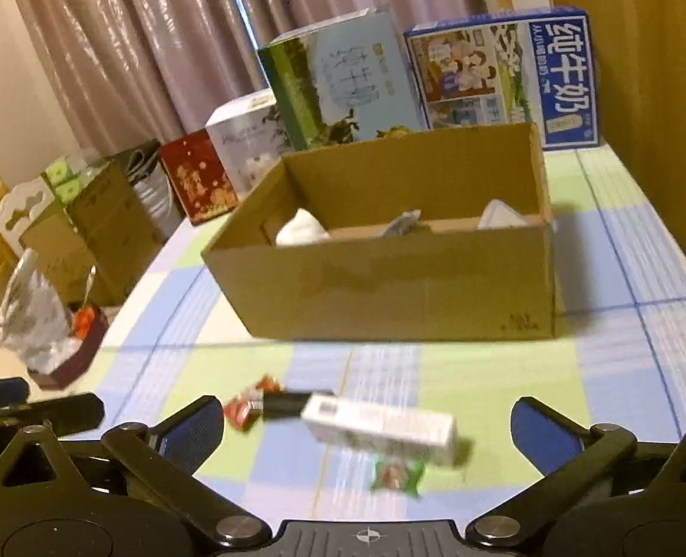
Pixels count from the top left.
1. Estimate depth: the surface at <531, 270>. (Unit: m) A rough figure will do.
0.33m
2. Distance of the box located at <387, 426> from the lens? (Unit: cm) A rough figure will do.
32cm
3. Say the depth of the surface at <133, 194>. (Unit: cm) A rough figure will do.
148cm
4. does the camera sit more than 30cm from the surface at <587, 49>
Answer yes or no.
yes
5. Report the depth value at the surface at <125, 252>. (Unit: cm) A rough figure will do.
136cm
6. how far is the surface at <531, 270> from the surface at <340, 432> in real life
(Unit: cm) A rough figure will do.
20cm
